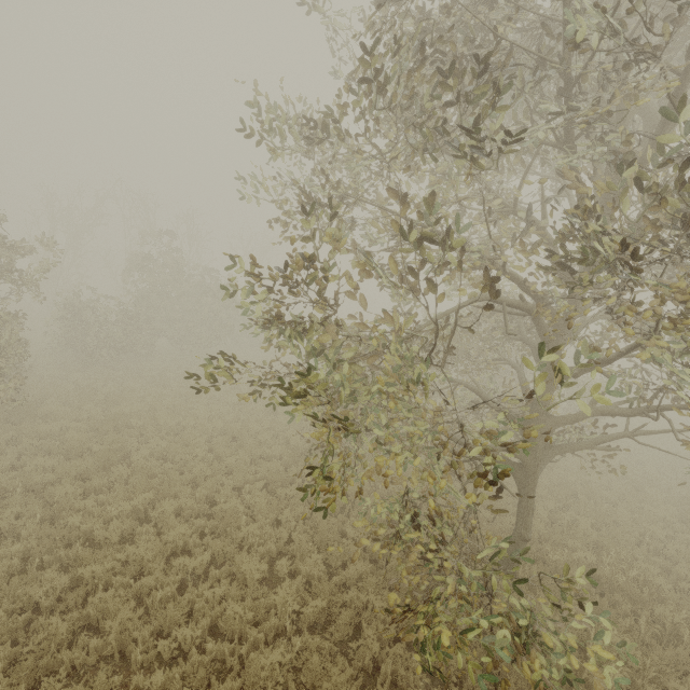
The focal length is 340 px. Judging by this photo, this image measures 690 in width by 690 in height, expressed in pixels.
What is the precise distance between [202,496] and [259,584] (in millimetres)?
3235

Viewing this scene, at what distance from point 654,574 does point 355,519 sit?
8.13 m

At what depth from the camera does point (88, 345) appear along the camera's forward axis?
17828mm

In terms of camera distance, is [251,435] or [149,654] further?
[251,435]

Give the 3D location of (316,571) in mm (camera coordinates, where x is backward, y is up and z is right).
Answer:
(-7840, -5157, -649)

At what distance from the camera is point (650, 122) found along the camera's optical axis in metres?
6.58

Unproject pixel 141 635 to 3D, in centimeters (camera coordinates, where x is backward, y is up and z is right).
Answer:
(-588, -495, -346)

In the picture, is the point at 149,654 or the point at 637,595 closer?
the point at 149,654

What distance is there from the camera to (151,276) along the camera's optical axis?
2030 cm

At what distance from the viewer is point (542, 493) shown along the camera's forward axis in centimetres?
1237

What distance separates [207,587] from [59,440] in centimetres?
804

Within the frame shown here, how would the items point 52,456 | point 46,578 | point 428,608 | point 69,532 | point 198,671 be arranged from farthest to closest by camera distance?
1. point 52,456
2. point 69,532
3. point 46,578
4. point 198,671
5. point 428,608

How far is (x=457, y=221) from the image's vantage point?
3.87 meters

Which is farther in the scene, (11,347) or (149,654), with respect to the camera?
(11,347)

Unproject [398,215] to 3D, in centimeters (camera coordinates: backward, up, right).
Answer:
(-660, 248, 102)

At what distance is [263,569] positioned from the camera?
754 cm

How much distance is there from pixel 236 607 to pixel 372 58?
8.72m

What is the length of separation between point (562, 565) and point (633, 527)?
454cm

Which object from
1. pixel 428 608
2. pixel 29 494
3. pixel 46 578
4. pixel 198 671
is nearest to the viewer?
pixel 428 608

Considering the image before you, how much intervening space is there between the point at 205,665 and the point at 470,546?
6.72 m

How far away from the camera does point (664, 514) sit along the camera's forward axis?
39.9ft

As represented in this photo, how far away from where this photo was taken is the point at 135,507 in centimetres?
889

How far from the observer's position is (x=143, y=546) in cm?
783
